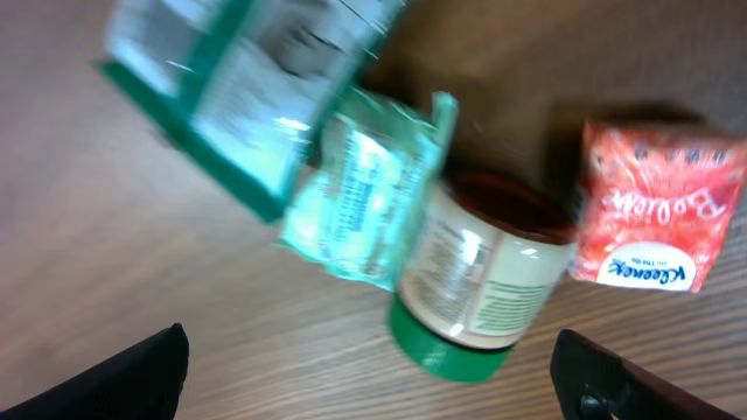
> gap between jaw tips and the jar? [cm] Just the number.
7.3
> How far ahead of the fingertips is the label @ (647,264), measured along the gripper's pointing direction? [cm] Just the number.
7.0
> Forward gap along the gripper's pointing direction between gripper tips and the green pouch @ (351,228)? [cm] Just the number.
9.4
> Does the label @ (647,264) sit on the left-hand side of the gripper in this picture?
no
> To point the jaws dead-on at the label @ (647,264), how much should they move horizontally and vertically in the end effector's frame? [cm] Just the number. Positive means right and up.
(12.3, -2.0)
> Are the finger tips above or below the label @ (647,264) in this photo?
below
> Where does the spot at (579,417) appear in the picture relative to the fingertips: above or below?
below
